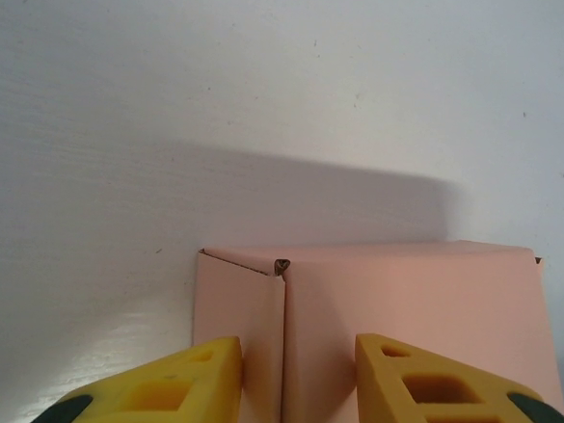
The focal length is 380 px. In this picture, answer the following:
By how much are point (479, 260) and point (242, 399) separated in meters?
0.09

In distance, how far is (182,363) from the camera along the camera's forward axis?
7.5cm

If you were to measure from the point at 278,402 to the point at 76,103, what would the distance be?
8.3 centimetres

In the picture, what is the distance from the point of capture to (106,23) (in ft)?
0.30

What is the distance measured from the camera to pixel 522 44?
0.24 meters

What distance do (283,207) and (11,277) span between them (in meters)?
0.08

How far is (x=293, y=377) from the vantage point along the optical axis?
3.12 inches

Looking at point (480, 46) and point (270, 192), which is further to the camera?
point (480, 46)

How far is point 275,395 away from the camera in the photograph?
3.12 inches

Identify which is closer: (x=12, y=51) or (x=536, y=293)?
(x=12, y=51)

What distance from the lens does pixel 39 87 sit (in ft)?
0.28

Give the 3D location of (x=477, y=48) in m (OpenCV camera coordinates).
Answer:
(0.108, -0.089, 0.205)

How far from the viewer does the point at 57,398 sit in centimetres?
9.3

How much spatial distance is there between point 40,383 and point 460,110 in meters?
0.21

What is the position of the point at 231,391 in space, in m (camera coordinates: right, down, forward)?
(-0.011, 0.039, 0.081)

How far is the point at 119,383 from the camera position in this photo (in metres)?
0.07

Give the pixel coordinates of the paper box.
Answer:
(408, 337)

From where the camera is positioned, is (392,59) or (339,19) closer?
(339,19)
